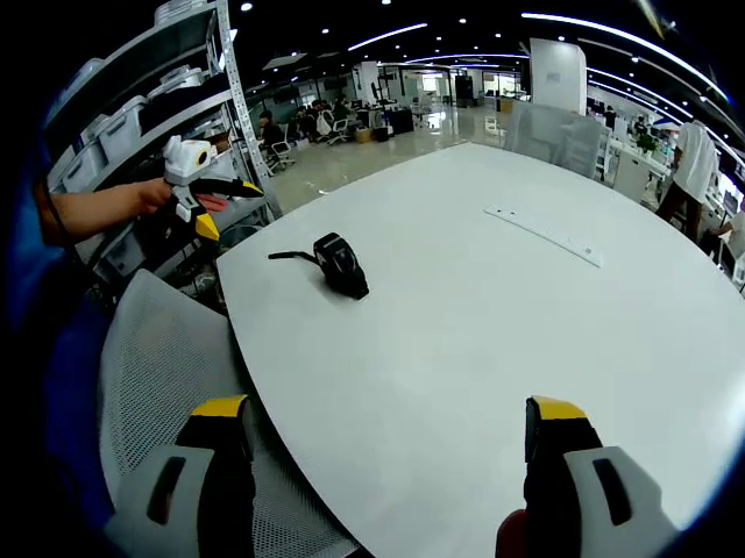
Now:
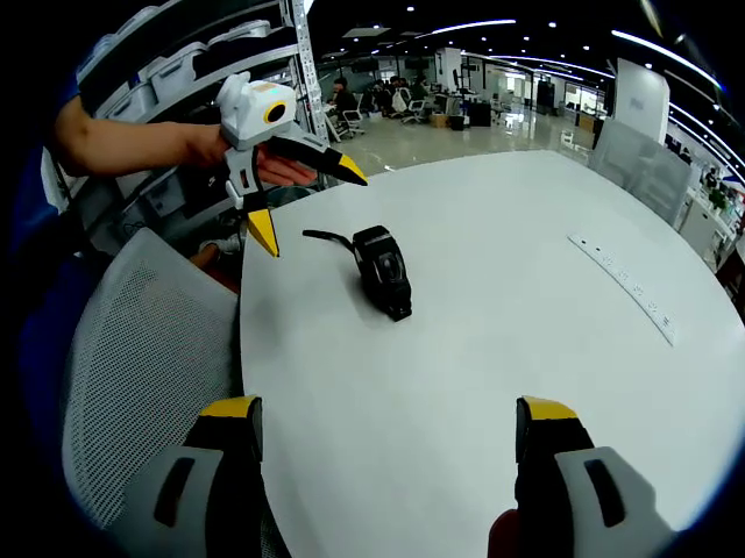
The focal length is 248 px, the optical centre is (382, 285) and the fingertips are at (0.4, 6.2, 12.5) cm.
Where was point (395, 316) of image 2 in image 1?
[357, 296]
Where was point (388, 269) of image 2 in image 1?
[344, 260]
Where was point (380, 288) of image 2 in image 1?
[341, 277]
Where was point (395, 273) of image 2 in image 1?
[350, 263]
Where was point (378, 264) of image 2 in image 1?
[337, 258]
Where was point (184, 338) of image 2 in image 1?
[196, 352]
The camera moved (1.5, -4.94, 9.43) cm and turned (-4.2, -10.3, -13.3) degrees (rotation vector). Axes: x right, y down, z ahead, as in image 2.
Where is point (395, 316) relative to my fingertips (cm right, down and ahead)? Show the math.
Match in image 1: (357, 296)
Lens distortion: small
Corrected for the turn = (357, 296) rotated by (4.2, 10.3, 13.3) degrees = (402, 277)
Shift in y = 277 - 316 = -39 px
Pixels from centre = 277 - 285 = -8 px
Depth = (focal length * move down - pixels from centre * move ahead) / shift = (248 * (-4.94) - (-8) * 9.43) / (-39) = (-1225.12 - (-75.44)) / (-39) = -1149.68 / (-39) = 29.5 cm
Right of the camera = (x - centre x) * depth / focal length = (395 - 382) * 29.5 / 248 = 1.5 cm
Down from the camera = (y - centre y) * depth / focal length = (316 - 285) * 29.5 / 248 = 3.7 cm
From the fingertips = (right, down, depth) - fingertips = (1.5, 3.7, 29.5) - (0.4, 6.2, 12.5) = (1.1, -2.5, 17.0) cm
Between the fingers? no
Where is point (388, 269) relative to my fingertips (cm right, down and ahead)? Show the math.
Match in image 1: (344, 260)
Lens distortion: small
Corrected for the turn = (344, 260) rotated by (4.2, 10.3, 13.3) degrees = (397, 239)
Shift in y = 239 - 269 = -30 px
Pixels from centre = 239 - 285 = -46 px
Depth = (focal length * move down - pixels from centre * move ahead) / shift = (248 * (-4.94) - (-46) * 9.43) / (-30) = (-1225.12 - (-433.78)) / (-30) = -791.34 / (-30) = 26.4 cm
Right of the camera = (x - centre x) * depth / focal length = (388 - 382) * 26.4 / 248 = 0.6 cm
Down from the camera = (y - centre y) * depth / focal length = (269 - 285) * 26.4 / 248 = -1.7 cm
From the fingertips = (right, down, depth) - fingertips = (0.6, -1.7, 26.4) - (0.4, 6.2, 12.5) = (0.2, -7.9, 13.9) cm
Between the fingers? no
